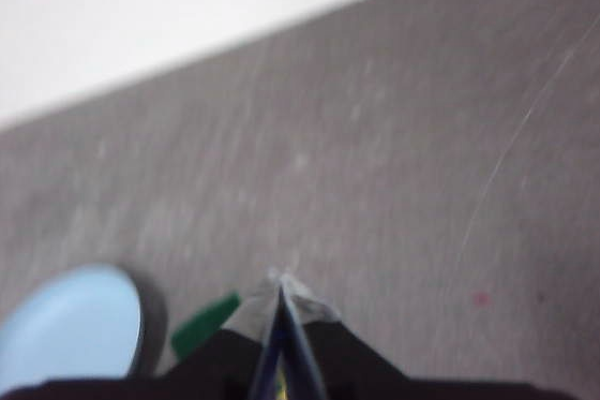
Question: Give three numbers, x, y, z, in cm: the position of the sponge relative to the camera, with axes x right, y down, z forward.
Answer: -6.2, 10.7, 38.9

